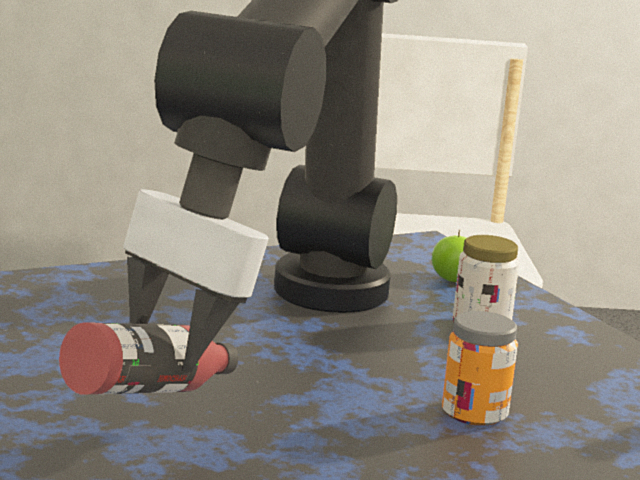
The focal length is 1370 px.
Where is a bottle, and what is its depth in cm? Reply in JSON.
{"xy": [137, 359], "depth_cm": 117.1}
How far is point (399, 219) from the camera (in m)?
2.96
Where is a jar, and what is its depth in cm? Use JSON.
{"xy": [480, 368], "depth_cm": 133.8}
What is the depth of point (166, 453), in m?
1.25
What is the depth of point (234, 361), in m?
1.30
